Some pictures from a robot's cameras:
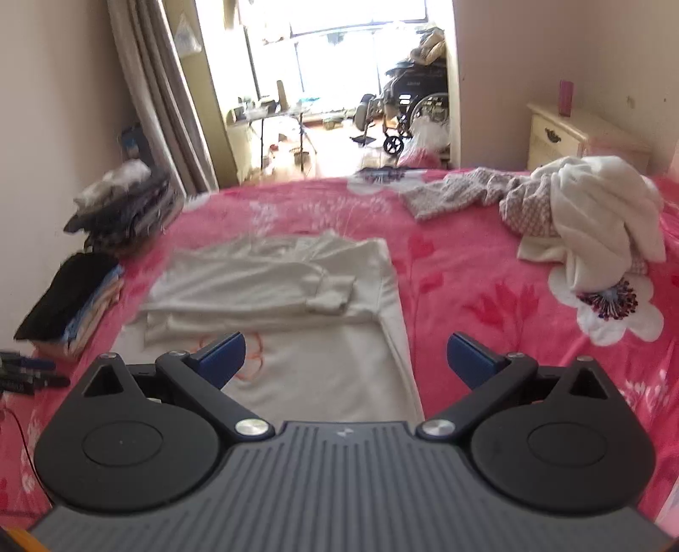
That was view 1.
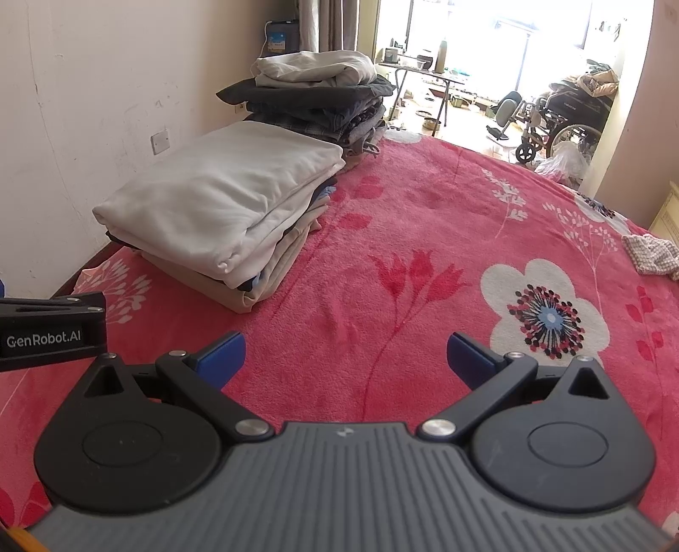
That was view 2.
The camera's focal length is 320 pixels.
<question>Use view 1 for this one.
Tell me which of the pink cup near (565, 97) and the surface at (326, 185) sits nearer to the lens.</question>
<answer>The surface at (326, 185) is nearer the lens.</answer>
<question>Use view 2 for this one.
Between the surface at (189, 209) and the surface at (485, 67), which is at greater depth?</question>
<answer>It would be the surface at (485, 67).</answer>
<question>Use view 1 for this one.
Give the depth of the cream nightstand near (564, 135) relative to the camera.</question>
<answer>Close to 3.2 ft.</answer>
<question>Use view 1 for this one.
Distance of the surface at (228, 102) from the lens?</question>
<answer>7.0 ft or so.</answer>
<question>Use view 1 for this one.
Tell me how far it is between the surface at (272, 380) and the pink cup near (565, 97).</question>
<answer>4.9 ft or so.</answer>
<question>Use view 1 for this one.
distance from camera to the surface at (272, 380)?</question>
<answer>1.3 ft, roughly.</answer>
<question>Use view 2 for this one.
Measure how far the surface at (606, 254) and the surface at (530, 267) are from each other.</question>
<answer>Somewhere around 0.8 ft.</answer>
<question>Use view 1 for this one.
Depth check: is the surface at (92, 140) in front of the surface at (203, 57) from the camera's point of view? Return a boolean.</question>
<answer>true</answer>
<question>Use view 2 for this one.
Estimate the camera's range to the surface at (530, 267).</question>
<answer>1.5 ft.</answer>
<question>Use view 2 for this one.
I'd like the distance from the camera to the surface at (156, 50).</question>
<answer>Estimated at 2.8 ft.</answer>
